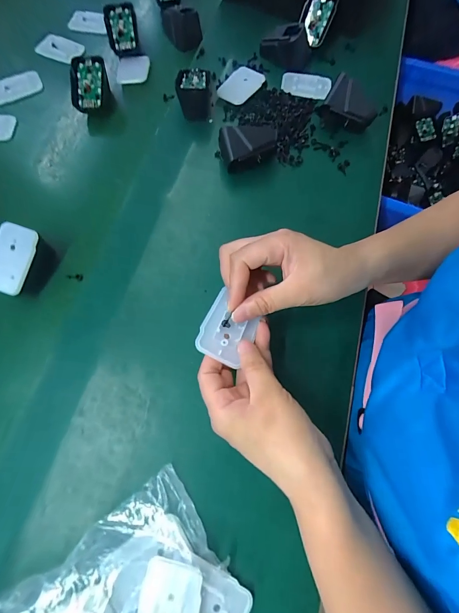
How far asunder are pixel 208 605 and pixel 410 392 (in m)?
0.225

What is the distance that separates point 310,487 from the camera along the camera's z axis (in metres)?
0.180

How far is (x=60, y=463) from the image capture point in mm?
271

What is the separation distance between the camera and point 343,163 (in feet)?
1.266

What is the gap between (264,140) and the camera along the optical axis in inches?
13.63

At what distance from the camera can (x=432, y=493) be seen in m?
0.167

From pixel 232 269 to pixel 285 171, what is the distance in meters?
0.217

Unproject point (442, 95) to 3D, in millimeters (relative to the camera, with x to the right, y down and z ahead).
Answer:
(458, -452, 643)

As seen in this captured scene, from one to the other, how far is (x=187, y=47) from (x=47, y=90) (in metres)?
0.216

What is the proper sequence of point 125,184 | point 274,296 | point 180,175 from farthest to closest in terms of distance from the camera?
point 125,184 > point 180,175 > point 274,296

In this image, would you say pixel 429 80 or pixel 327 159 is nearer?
pixel 327 159

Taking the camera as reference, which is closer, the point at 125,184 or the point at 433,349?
the point at 433,349

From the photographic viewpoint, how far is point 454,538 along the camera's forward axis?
0.149 m

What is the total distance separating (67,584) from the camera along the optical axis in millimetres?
213

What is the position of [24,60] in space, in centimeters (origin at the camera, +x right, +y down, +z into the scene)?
(-30.1, -36.0, 43.8)

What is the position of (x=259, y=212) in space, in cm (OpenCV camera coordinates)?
(3.8, -11.6, 37.1)

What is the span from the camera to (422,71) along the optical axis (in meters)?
0.624

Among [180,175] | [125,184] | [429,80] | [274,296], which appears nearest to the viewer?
[274,296]

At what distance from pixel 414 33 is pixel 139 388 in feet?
3.631

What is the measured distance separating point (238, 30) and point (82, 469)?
0.602 m

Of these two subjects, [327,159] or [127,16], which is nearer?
[327,159]

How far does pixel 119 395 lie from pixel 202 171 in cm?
28.0

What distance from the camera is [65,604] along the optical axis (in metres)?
0.203
